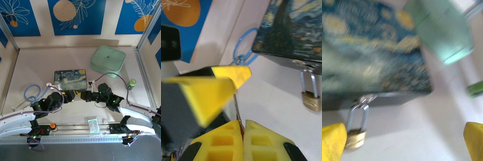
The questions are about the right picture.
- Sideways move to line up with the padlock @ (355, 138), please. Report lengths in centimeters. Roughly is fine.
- 7cm left, approximately.
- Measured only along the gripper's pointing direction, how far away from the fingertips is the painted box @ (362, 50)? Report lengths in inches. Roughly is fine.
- Roughly 4in ahead of the tips.
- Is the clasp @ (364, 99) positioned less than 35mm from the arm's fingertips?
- nope
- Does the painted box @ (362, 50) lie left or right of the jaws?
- Left, no doubt.
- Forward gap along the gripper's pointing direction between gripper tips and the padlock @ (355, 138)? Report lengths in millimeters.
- Still 60mm.
